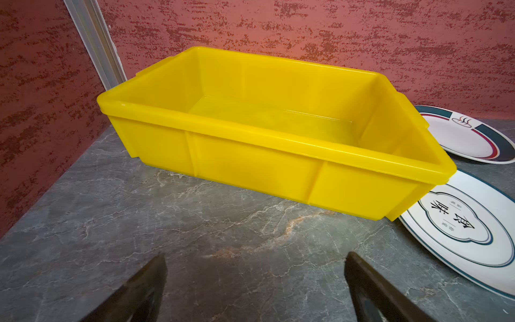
If this photo were rotated a quarter turn anticlockwise, which part would the teal-rimmed white plate at pixel (460, 220) end up in, bottom or top?
Top
If you kept only the pixel columns with index below width / 2, would the part of the teal-rimmed white plate at pixel (460, 220) still be visible?
No
